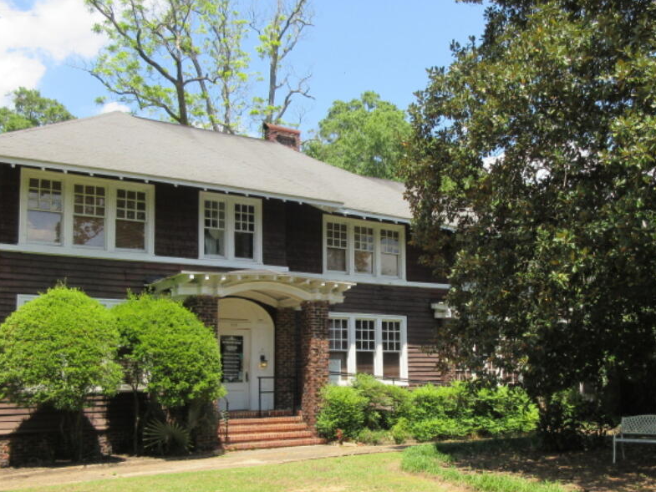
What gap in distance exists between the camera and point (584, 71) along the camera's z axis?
1125cm

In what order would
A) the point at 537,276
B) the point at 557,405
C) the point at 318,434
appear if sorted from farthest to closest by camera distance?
the point at 318,434 → the point at 557,405 → the point at 537,276

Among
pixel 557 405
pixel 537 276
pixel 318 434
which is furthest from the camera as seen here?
pixel 318 434

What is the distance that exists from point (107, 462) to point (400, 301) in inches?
371

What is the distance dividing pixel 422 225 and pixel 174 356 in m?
5.35

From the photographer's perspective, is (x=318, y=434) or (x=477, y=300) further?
(x=318, y=434)

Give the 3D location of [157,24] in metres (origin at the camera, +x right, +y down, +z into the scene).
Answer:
(-7.90, -10.32, 36.32)

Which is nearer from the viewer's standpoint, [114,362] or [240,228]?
[114,362]

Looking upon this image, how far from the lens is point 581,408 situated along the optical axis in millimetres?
14570

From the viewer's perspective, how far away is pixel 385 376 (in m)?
21.3

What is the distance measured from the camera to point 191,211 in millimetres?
18194

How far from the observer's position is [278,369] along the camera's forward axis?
19.2m

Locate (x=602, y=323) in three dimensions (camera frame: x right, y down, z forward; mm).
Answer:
(4839, 1371, 13152)

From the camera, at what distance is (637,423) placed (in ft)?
41.0

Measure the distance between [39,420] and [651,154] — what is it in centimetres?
1268

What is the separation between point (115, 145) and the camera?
1813 centimetres

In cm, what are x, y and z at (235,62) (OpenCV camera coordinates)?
(-444, -888, 3734)

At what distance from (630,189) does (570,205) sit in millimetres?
1136

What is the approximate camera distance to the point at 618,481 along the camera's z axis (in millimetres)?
10789

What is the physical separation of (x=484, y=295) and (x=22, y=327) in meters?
8.38

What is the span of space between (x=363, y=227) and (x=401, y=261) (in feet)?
5.27

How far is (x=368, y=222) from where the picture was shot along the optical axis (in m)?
21.3

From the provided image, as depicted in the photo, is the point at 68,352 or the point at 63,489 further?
the point at 68,352
